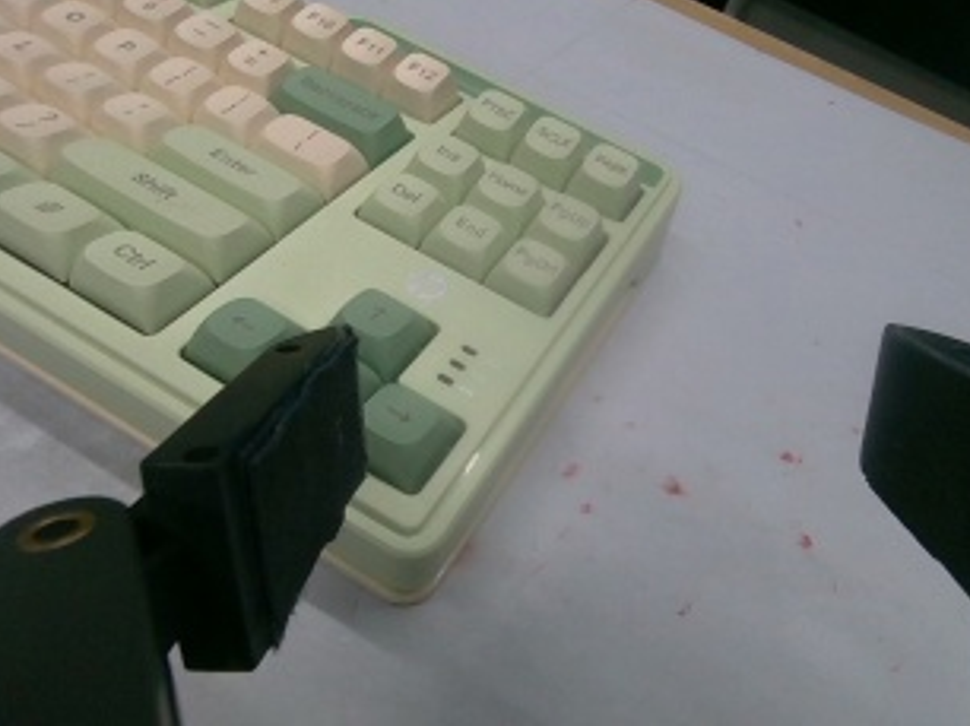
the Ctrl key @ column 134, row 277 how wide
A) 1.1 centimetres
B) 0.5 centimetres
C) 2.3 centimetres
C) 2.3 centimetres

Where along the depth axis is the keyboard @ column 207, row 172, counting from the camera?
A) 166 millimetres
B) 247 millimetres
A) 166 millimetres

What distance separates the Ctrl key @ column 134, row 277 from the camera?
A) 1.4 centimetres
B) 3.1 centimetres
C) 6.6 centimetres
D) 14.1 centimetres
D) 14.1 centimetres

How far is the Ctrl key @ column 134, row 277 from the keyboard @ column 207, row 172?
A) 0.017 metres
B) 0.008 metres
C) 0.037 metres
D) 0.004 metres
C) 0.037 metres

